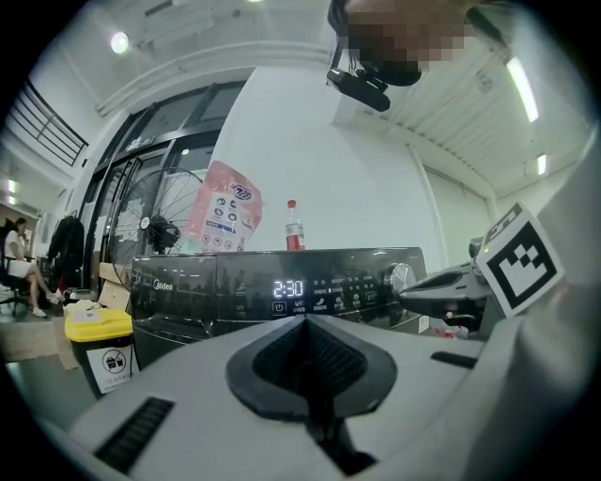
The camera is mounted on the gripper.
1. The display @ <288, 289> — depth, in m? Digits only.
0.180
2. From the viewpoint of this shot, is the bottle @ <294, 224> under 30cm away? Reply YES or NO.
NO.
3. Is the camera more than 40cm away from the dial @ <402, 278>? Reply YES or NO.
NO.
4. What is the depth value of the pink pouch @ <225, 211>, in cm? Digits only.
31.5
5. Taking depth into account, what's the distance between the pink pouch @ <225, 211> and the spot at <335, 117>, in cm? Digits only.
162.9
